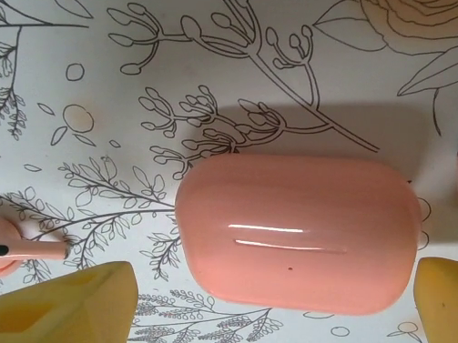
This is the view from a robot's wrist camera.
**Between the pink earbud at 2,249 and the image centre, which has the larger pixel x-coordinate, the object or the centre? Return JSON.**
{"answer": "the centre"}

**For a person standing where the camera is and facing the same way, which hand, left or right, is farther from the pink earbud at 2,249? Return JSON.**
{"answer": "right"}

